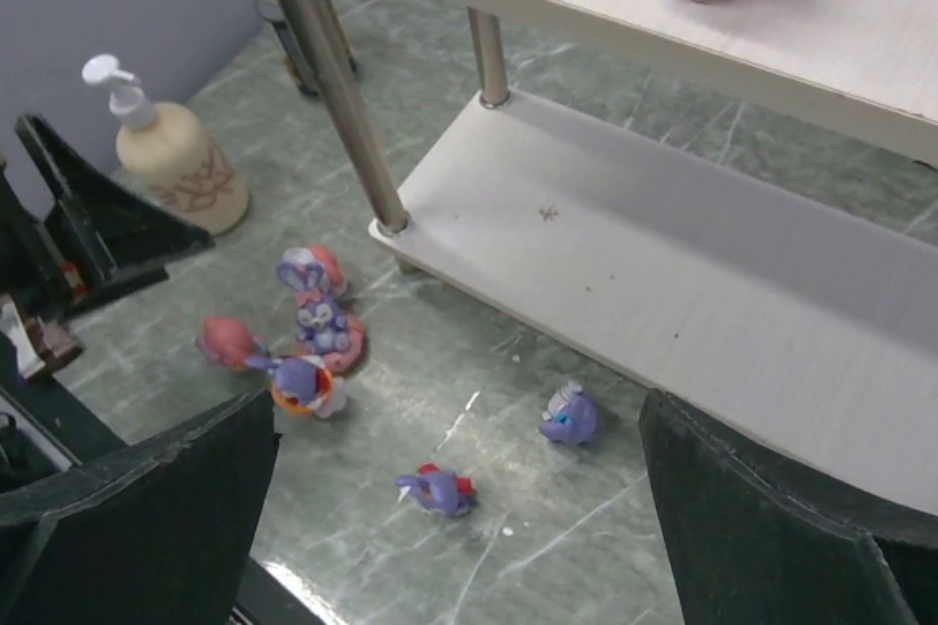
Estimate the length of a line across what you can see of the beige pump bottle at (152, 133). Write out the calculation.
Real size: about 18.8 cm
Edges: (88, 61), (234, 225)
Apparent size = sqrt((234 - 88)^2 + (225 - 61)^2) = 220 px
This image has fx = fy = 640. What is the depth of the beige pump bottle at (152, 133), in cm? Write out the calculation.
Distance from the camera = focal length * real size / apparent size = 640 * 18.8 / 220 = 54.7 cm
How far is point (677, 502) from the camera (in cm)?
12.2
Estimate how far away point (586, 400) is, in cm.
46.9
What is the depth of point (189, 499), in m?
0.11
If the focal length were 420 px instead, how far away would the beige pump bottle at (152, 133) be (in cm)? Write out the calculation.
Distance from the camera = focal length * real size / apparent size = 420 * 18.8 / 220 = 35.9 cm
